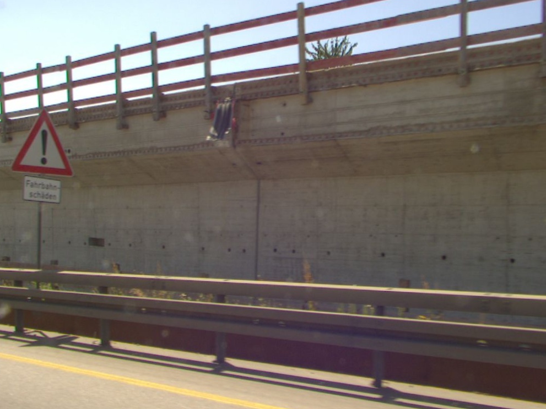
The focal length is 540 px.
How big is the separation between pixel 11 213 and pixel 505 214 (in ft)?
44.8

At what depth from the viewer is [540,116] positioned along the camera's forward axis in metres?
7.80

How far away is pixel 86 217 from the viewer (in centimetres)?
1433

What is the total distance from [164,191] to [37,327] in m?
4.51

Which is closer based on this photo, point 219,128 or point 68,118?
point 219,128

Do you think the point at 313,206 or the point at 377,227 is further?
the point at 313,206

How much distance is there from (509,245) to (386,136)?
267cm

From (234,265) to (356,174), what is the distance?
339 cm

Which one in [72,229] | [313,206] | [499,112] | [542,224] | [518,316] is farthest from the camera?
[72,229]

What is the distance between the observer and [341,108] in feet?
30.7

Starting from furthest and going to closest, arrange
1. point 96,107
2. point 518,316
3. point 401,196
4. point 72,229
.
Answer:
point 72,229 > point 96,107 > point 401,196 > point 518,316

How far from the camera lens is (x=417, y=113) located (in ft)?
28.4

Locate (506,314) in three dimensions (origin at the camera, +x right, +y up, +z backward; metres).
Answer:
(2.02, -0.91, -4.64)

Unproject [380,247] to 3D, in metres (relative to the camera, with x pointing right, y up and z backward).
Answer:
(2.01, -0.79, -10.04)

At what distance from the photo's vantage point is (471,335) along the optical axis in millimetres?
9190

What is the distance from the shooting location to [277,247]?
11.2 metres

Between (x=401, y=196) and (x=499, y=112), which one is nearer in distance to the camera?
(x=499, y=112)

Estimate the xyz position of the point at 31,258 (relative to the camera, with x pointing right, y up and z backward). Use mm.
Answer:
(-7011, -1520, -15602)

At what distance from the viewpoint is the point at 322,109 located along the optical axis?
9.55 meters

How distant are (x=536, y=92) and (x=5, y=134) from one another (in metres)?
12.4

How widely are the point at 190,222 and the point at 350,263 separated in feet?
13.1

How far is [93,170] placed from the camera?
13238mm

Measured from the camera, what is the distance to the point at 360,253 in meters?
10.2
